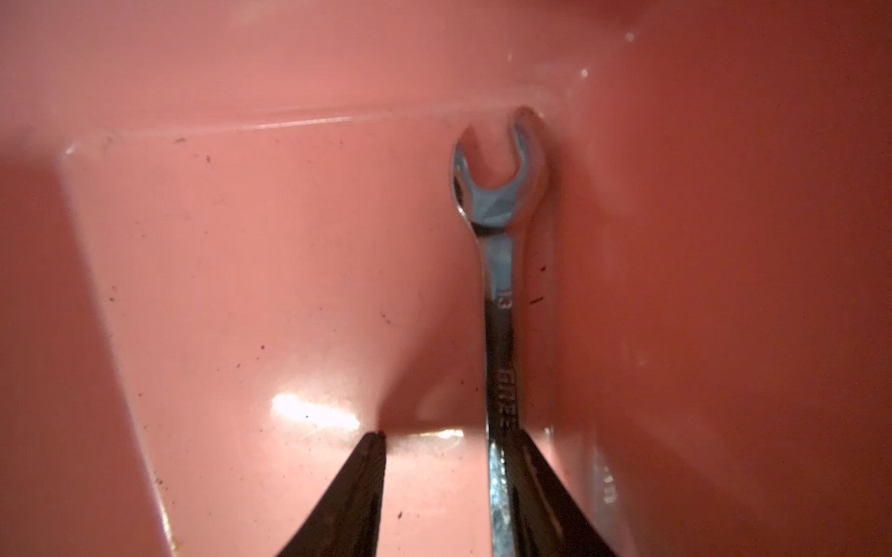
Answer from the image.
Prompt: What lateral and vertical jog brings the TCP onto the line toward the wrench seen at (497, 211)? A rough figure will do.
Response: right 2 cm, up 6 cm

Prompt: how far is the wrench seen at (497, 211) in front of gripper along the direction its pointing
A rough figure will do.
Response: 2 cm

